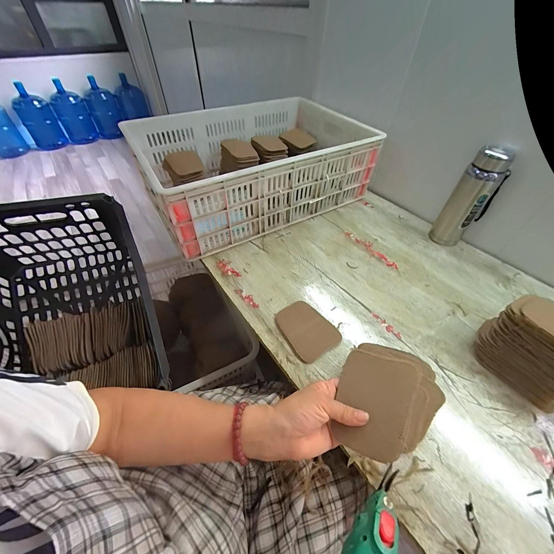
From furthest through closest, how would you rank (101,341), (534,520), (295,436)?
1. (101,341)
2. (534,520)
3. (295,436)

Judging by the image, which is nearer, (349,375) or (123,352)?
(349,375)

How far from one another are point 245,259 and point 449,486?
522mm

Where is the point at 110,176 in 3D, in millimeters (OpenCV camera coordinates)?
(-1549, -935, 2311)

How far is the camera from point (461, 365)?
440 millimetres

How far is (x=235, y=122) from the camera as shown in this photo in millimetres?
836

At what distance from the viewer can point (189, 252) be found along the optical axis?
57.9 cm

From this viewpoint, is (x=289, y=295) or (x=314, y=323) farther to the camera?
(x=289, y=295)

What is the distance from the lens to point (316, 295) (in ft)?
1.749

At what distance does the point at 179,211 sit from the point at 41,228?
0.366 m

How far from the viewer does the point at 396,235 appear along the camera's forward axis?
68.3 centimetres

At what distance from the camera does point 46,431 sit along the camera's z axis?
19.1 cm

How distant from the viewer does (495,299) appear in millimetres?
543

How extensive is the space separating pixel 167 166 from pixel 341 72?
25.66 inches

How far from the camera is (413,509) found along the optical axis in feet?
1.022

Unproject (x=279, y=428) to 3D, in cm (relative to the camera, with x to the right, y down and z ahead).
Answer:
(0.2, 16.9, 27.8)

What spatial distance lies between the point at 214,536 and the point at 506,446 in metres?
0.412

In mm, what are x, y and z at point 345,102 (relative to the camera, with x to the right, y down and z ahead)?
(247, -629, 897)

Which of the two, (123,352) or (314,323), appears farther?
(123,352)

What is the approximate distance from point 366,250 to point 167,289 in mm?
683

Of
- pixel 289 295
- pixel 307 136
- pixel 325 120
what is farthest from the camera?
pixel 307 136

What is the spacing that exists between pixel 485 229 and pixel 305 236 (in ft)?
1.494

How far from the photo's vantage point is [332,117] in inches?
30.15
